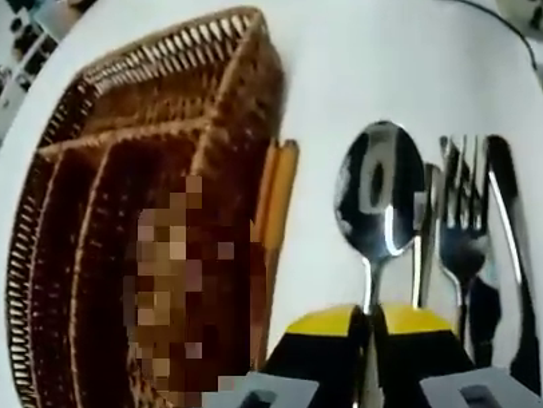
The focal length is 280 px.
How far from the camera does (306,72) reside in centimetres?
18.3

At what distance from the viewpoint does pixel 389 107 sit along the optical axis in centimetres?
15.1

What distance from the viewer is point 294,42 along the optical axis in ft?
0.66

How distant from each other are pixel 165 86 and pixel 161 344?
0.686 ft

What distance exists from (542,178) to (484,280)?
0.234ft

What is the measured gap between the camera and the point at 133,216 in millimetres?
175

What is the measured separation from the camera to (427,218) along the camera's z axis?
4.68 inches

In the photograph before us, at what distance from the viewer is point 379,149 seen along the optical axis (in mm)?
121

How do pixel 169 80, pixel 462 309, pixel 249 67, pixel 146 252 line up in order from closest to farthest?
pixel 462 309 → pixel 249 67 → pixel 146 252 → pixel 169 80

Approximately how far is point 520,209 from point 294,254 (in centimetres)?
12.2

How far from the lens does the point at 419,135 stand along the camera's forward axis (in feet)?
0.46

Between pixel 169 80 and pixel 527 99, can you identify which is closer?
pixel 527 99

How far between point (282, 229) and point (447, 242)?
0.08 meters

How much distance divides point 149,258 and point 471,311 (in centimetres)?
18.1

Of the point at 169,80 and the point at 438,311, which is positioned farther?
the point at 169,80

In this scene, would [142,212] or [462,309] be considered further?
[142,212]

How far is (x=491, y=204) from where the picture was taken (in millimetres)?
112

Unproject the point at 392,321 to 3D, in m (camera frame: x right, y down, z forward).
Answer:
(0.039, 0.041, 0.085)

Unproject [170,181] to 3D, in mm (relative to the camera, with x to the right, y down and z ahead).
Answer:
(-68, -14, 181)

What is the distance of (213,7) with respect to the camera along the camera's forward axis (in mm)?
276

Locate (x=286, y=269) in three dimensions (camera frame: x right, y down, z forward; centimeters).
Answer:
(0.7, 3.3, 14.0)

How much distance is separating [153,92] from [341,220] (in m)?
0.21

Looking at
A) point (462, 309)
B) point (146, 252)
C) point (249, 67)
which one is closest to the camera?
point (462, 309)
